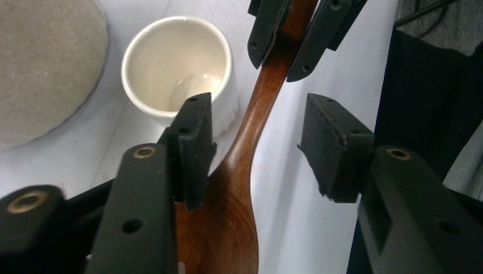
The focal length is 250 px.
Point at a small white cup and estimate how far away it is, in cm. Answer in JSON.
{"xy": [178, 59], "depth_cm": 17.7}
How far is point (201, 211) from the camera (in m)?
0.091
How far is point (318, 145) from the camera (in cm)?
9.8
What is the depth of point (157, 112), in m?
0.130
